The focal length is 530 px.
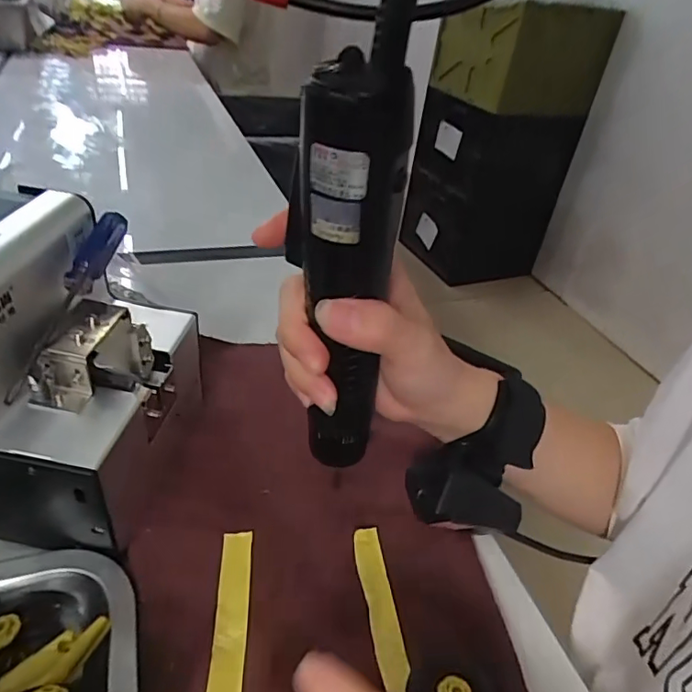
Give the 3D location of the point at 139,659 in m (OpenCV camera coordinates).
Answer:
(-0.092, 0.139, 0.238)

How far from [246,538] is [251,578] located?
2.1 cm

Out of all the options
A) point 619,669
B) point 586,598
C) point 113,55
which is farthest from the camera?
point 113,55

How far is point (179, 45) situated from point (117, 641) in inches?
53.60

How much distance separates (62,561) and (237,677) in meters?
0.103

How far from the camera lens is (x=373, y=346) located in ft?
0.717

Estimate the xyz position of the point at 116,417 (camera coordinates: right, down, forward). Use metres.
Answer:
(-0.112, 0.035, 0.261)

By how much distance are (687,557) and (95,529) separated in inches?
11.63

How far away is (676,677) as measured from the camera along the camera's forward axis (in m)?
0.233

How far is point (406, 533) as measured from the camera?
306mm

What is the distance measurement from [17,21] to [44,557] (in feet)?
3.776

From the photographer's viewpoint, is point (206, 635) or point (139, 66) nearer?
point (206, 635)

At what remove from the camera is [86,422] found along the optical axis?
0.256 m

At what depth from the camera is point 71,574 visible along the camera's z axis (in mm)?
262

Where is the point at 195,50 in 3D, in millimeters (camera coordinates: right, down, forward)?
(-366, -718, 1296)

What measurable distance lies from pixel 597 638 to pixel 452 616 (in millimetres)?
116

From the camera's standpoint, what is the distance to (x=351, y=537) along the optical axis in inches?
11.98

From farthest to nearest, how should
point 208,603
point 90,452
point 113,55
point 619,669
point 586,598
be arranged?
point 113,55, point 586,598, point 619,669, point 208,603, point 90,452

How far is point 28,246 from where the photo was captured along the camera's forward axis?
10.28 inches

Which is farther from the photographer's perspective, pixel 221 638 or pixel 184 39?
pixel 184 39

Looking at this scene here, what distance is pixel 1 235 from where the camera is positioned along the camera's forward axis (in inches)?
9.85

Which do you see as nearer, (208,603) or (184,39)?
(208,603)

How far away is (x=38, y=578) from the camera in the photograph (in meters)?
0.258
